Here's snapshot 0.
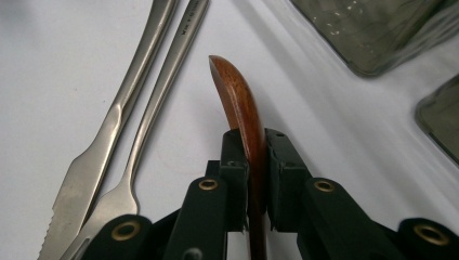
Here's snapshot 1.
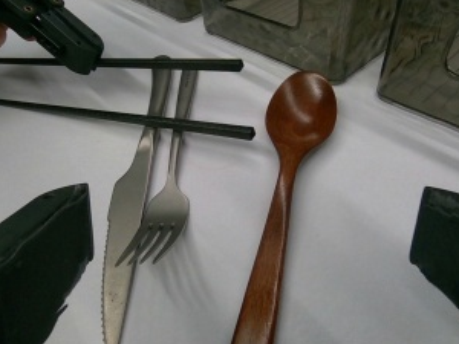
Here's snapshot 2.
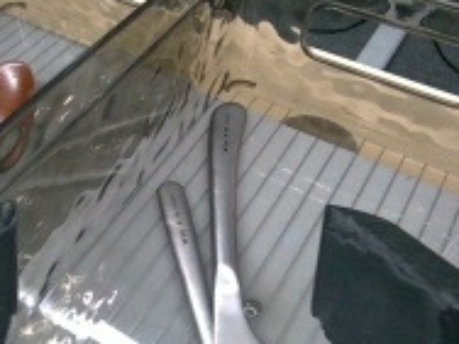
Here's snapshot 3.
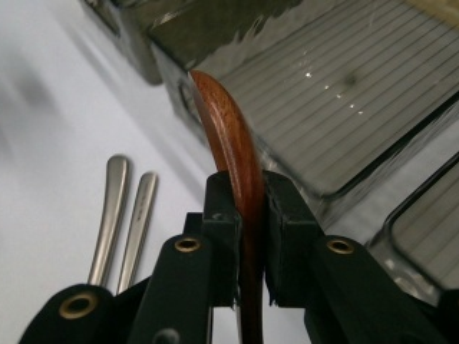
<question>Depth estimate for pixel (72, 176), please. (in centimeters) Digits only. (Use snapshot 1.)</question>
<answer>20.2</answer>
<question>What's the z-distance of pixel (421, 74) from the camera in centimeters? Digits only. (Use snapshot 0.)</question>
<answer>12.0</answer>
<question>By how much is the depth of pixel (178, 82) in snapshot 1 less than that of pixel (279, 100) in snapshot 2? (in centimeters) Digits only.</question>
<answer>4.3</answer>
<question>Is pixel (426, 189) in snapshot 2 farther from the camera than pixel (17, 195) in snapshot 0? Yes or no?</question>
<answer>Yes.</answer>
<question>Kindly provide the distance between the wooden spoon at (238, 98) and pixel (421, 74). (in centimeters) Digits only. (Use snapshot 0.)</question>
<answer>10.5</answer>
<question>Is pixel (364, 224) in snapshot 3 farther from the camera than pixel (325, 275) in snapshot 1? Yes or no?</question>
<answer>Yes.</answer>
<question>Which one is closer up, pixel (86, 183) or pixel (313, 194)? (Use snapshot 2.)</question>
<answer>pixel (86, 183)</answer>
